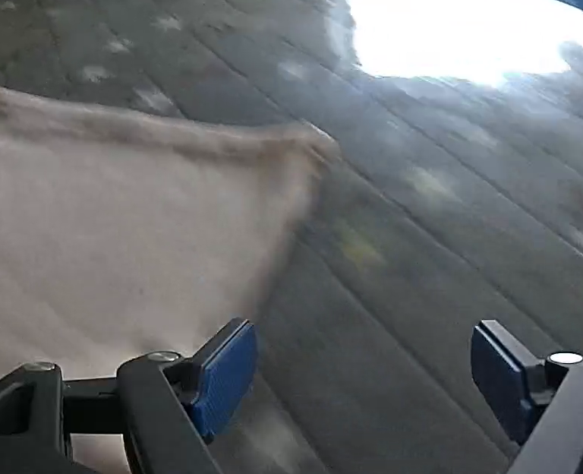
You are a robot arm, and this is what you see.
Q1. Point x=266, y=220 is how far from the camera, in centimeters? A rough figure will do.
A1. Around 29 cm.

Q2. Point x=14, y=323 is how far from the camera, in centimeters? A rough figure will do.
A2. Around 25 cm.

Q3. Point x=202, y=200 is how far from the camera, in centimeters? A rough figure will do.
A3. Around 30 cm.

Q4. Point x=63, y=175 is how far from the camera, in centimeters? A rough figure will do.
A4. Around 33 cm.

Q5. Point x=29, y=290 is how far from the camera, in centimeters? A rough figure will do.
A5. Around 26 cm.

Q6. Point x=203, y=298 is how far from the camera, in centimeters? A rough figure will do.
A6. Around 26 cm.

